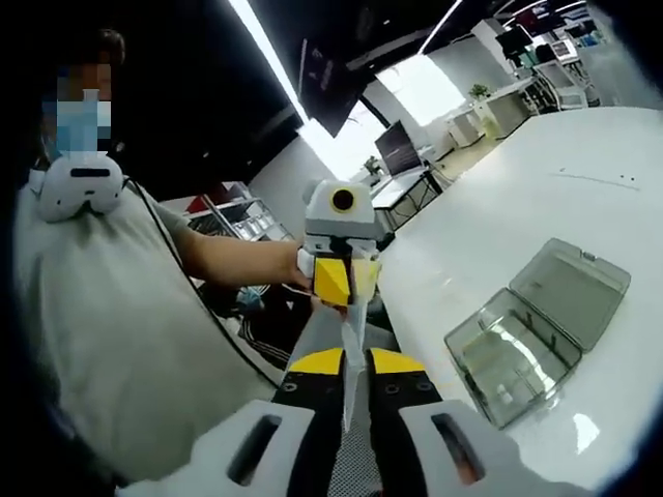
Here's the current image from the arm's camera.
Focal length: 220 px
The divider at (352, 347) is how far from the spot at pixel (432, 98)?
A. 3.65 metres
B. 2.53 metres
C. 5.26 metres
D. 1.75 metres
C
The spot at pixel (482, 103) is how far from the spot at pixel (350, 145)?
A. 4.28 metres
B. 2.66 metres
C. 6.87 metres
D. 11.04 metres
B
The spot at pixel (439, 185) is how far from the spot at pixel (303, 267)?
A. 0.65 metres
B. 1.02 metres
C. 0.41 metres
B
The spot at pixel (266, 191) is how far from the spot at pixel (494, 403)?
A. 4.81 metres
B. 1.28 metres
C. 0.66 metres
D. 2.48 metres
A
